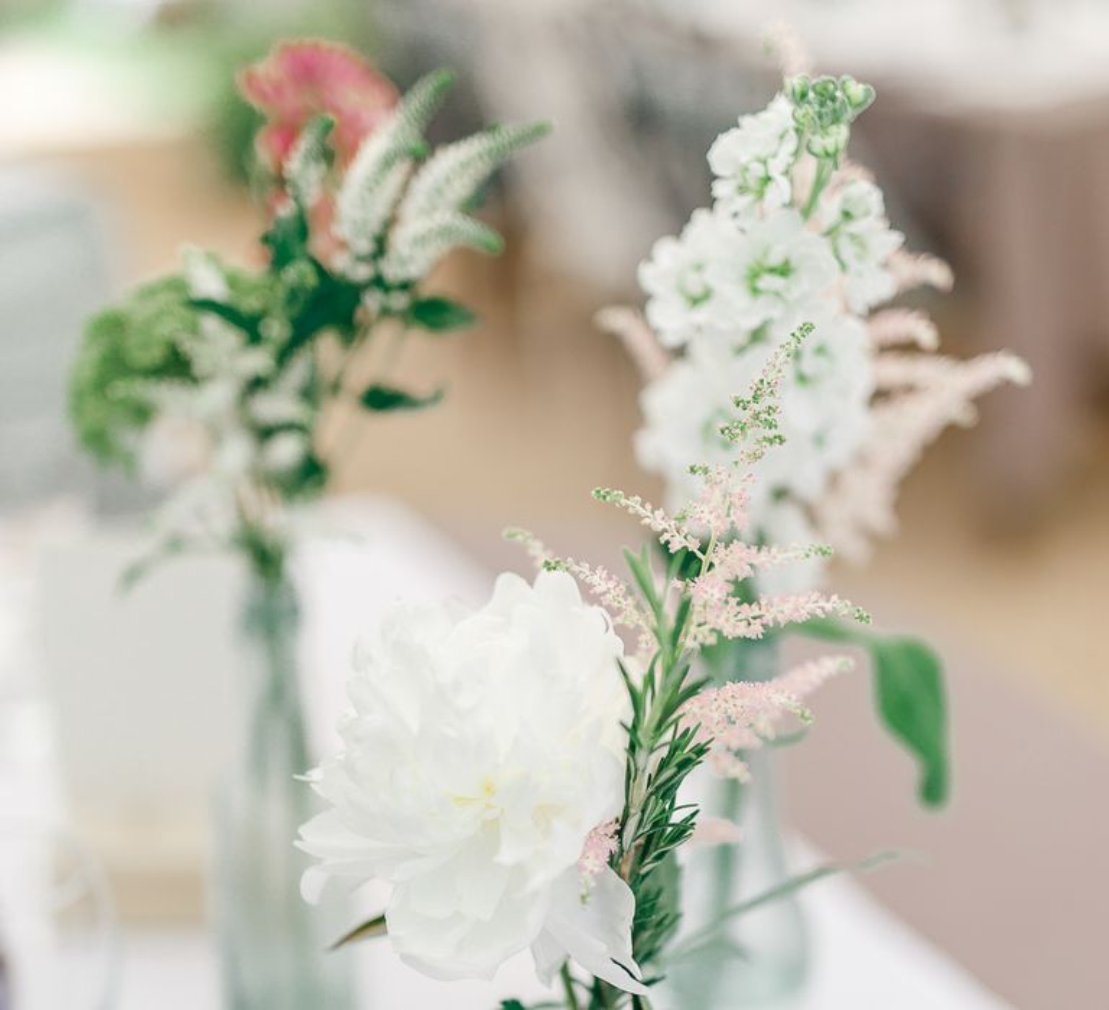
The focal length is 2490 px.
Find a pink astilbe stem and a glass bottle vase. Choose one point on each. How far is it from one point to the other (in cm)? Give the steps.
Pink astilbe stem: pixel (906, 437), depth ≈ 104.1 cm
Glass bottle vase: pixel (738, 877), depth ≈ 105.3 cm
Difference in the image plane ≈ 19.8 cm
Depth difference = 105.3 - 104.1 = 1.2 cm
Total distance = sqrt(difference in the image plane^2 + depth difference^2) = sqrt(19.8^2 + 1.2^2) = 19.8 cm
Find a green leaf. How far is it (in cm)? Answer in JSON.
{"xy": [904, 697], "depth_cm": 100.9}
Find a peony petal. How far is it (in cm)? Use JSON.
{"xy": [591, 931], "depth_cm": 77.0}
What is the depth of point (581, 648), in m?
0.776
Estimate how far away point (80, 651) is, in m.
1.262
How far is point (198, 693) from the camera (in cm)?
126.9
